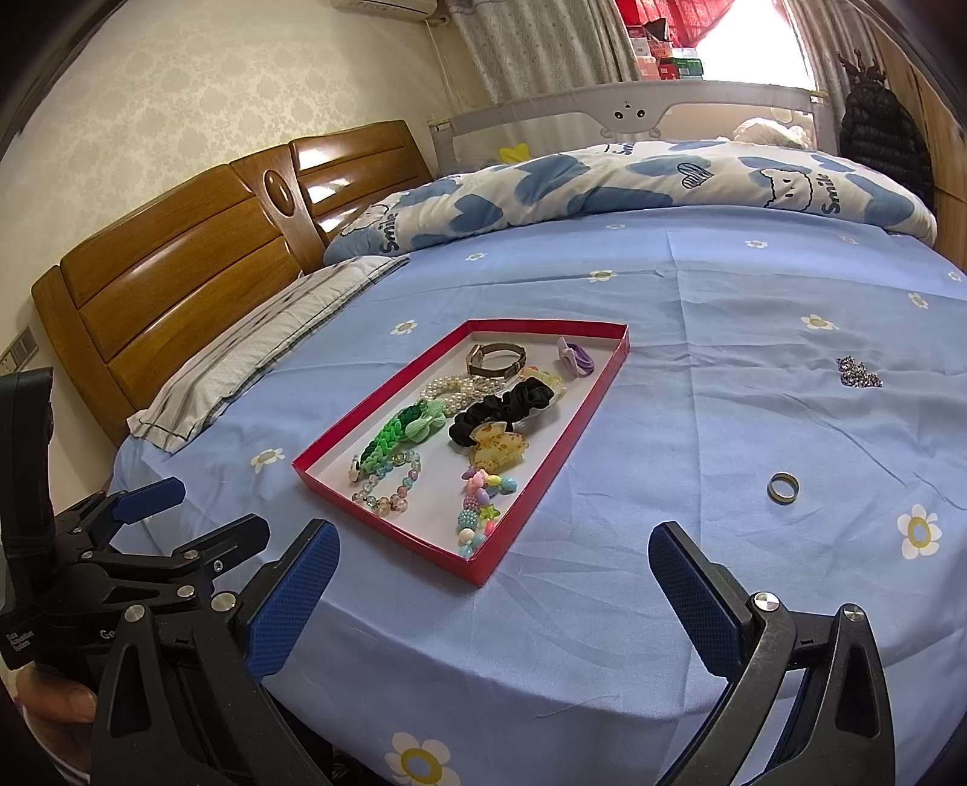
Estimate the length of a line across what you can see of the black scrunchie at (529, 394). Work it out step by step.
Real size ≈ 9.1 cm
Opposite edges: (450, 434), (552, 390)
Size in pixels = sqrt((552 - 450)^2 + (434 - 390)^2) = 111 px
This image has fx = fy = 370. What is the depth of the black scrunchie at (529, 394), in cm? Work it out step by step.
Depth = focal length * real size / size in pixels = 370 * 9.1 / 111 = 30.3 cm
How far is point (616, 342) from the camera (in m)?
0.36
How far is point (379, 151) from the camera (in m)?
1.31
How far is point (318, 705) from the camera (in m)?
0.15
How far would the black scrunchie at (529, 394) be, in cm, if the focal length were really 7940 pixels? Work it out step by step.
Depth = focal length * real size / size in pixels = 7940 * 9.1 / 111 = 650.9 cm
